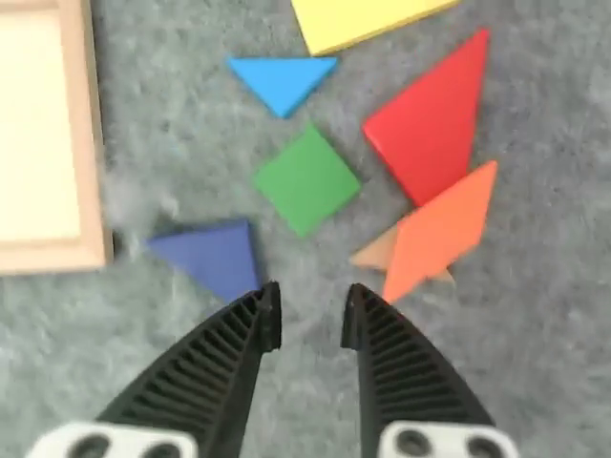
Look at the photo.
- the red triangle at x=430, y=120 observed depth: 0.190 metres
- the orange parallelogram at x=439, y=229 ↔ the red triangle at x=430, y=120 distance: 0.048 metres
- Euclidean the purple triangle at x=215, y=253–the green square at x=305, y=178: 0.053 metres
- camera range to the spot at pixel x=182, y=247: 0.196 metres
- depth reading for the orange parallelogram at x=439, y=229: 0.186 metres
